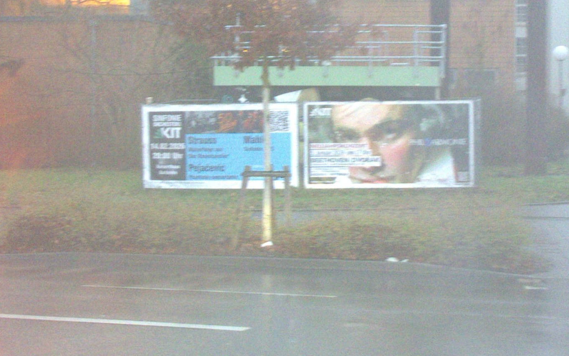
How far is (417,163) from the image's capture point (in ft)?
94.4

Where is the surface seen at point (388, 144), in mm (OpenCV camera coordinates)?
(2102, -676, 28750)

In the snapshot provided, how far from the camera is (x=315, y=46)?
65.1 ft

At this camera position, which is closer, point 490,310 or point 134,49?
point 490,310

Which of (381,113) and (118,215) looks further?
(381,113)

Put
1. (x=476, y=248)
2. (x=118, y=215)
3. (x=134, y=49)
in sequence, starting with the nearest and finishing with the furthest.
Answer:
(x=476, y=248) < (x=118, y=215) < (x=134, y=49)

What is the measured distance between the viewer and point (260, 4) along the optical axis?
18.9m

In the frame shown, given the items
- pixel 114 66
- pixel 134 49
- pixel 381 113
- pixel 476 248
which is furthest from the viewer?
pixel 114 66

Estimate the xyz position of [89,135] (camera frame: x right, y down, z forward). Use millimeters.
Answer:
(-6138, -1330, 44631)

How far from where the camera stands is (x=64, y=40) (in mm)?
44503

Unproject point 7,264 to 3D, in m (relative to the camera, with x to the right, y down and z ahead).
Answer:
(-3.98, 1.23, 20.33)

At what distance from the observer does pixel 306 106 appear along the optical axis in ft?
94.2

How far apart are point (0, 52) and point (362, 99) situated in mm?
18535

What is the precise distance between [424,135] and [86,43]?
18404 mm

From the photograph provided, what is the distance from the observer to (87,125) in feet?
146

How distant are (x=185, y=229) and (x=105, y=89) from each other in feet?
82.5

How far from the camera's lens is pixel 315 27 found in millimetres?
19780

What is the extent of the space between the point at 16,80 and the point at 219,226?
26.7 metres

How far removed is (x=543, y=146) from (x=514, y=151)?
16.4 feet

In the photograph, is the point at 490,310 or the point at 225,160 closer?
the point at 490,310

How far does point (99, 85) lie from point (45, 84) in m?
1.77

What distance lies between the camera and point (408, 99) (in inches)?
1168

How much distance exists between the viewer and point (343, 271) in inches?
729
